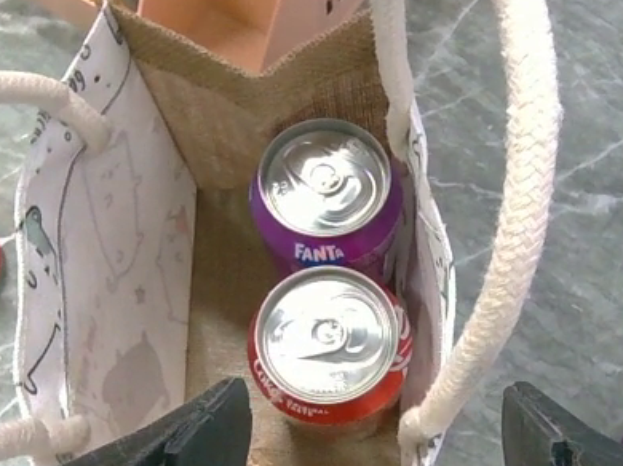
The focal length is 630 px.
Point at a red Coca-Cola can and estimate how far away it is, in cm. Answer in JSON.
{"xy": [329, 337], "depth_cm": 23.7}
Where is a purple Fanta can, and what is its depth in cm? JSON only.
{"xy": [326, 192], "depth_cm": 25.3}
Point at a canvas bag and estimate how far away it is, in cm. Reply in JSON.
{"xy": [130, 324], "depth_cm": 28.9}
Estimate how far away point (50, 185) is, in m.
0.22
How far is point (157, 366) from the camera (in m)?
0.31
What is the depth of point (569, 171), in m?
0.39
